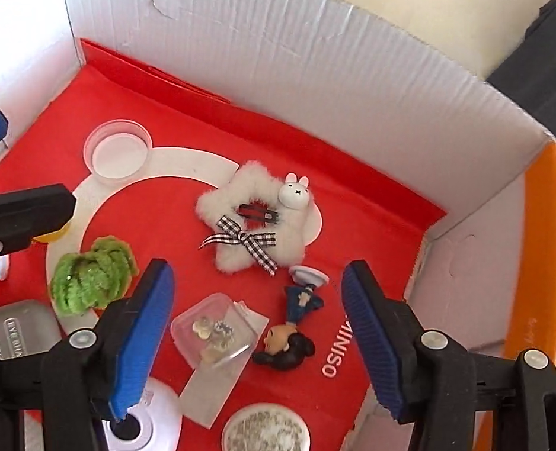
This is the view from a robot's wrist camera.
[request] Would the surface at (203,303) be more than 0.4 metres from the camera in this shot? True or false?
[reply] false
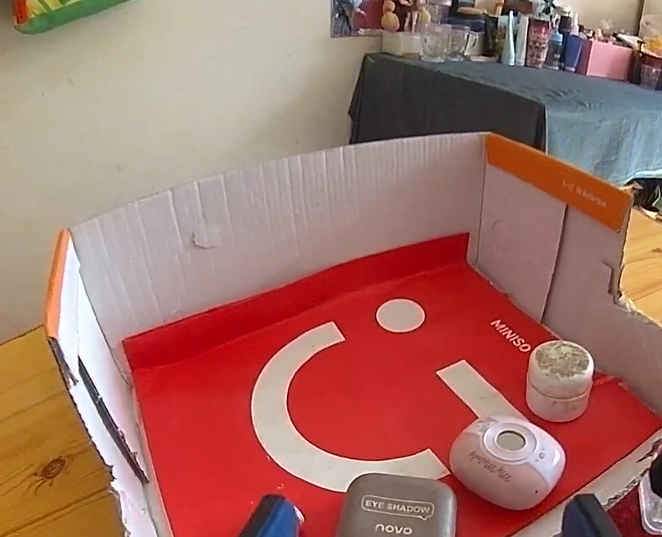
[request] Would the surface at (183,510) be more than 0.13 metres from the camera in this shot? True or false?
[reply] true
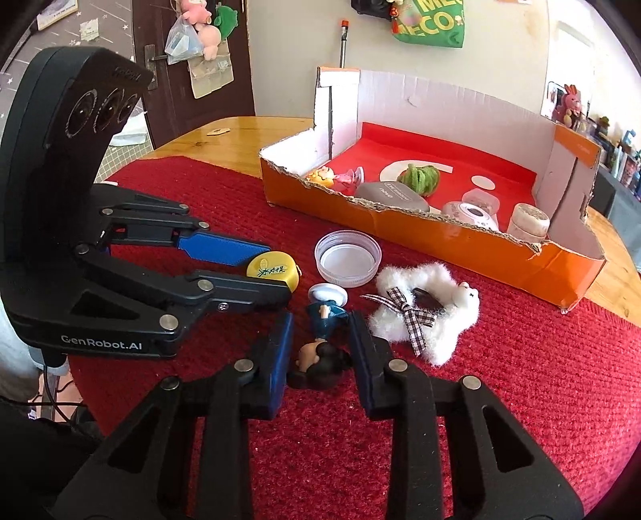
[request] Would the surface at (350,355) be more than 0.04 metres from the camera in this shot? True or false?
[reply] true
